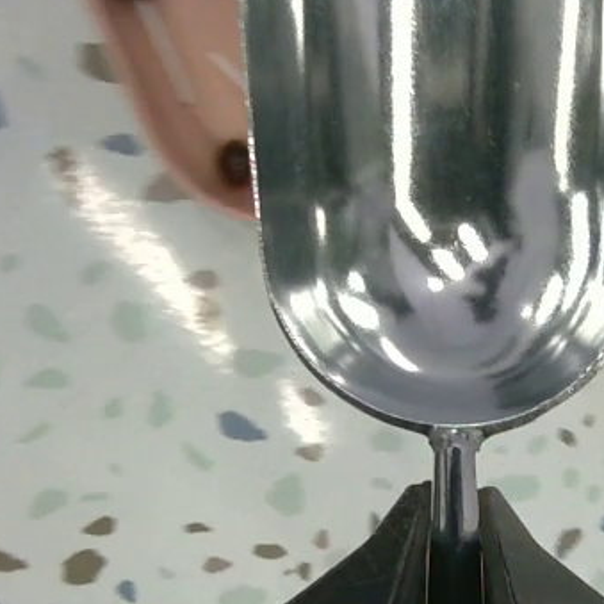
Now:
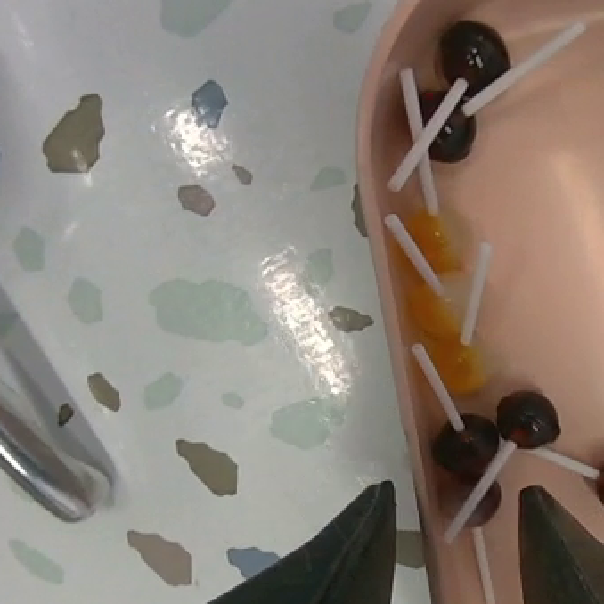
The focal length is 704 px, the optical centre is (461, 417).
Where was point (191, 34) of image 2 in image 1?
out of view
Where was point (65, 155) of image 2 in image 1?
out of view
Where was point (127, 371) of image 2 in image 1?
out of view
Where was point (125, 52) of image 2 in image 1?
out of view
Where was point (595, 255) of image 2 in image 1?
out of view
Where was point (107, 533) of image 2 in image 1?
out of view
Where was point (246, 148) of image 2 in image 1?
out of view
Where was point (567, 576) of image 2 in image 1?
on the gripper
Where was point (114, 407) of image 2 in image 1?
out of view
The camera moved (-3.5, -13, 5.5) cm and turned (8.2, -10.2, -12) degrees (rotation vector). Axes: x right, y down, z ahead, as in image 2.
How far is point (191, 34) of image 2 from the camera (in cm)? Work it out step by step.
In image 1: out of view, so can't triangulate
Estimated depth: about 14.9 cm
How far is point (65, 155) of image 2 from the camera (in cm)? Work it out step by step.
In image 1: out of view, so can't triangulate
Estimated depth: about 15.6 cm
